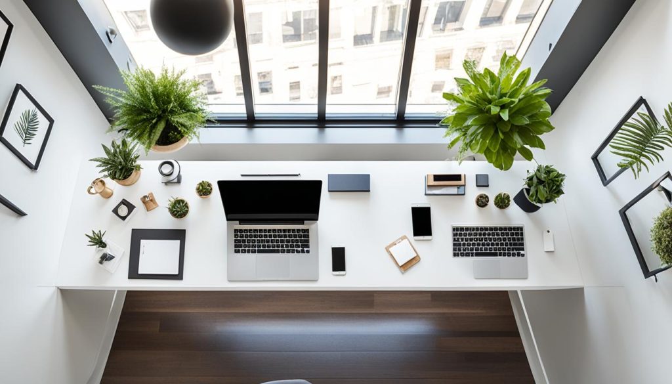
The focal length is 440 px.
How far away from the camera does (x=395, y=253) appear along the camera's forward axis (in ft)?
7.20

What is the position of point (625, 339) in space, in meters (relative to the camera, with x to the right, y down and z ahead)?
(1.36, 0.69, 2.04)

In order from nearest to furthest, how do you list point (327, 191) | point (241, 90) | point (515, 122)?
1. point (515, 122)
2. point (327, 191)
3. point (241, 90)

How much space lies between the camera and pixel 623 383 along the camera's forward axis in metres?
2.07

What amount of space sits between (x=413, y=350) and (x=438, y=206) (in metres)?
1.04

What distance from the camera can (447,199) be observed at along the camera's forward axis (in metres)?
2.35

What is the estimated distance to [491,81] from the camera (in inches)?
79.5

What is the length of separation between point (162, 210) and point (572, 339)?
2.33 m

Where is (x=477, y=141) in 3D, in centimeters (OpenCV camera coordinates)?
(67, -24, 207)

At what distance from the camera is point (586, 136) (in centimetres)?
240

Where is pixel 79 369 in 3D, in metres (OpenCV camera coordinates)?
(-1.46, 1.01, 2.48)

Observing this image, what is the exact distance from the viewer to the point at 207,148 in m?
3.04

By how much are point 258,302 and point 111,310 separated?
93 centimetres

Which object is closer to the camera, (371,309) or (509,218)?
(509,218)

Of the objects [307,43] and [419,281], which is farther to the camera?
[307,43]

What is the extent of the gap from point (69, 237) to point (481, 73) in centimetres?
219

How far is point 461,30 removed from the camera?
2.57 m

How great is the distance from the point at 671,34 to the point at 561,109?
84 centimetres

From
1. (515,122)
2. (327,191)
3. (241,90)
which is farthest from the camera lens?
(241,90)

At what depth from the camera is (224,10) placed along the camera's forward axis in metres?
1.28

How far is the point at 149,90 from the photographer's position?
208cm

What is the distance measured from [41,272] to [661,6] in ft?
10.3
